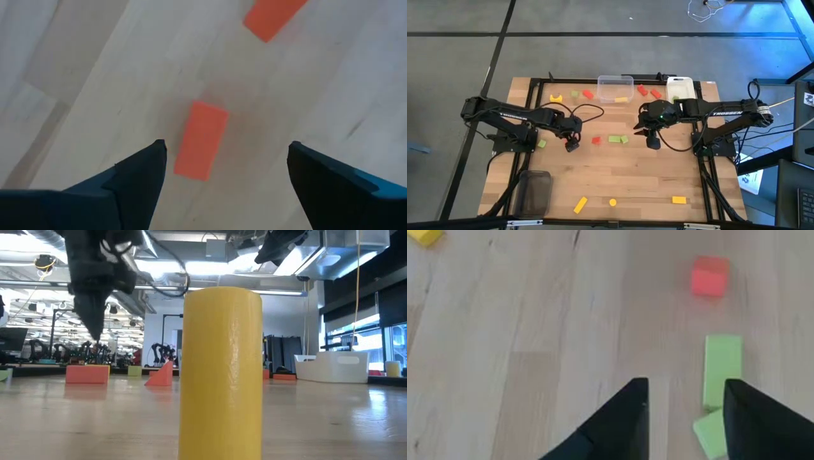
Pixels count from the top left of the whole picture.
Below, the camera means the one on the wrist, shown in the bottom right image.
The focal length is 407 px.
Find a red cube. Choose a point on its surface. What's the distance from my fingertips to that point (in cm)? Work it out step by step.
Where the fingertips would meet: at (689, 404), depth ≈ 10.9 cm
Red cube: at (711, 276), depth ≈ 35.9 cm
Ahead = object depth - fingertip depth = 35.9 - 10.9 = 25.0 cm
Right of the fingertips ≈ 4.4 cm
Down from the fingertips ≈ -7.1 cm
Distance = √(ahead² + right² + down²) = √(25.0² + 4.4² + (-7.1)²) = 26.4 cm
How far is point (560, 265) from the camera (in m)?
0.396
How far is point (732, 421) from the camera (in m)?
0.095
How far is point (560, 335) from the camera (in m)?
0.366
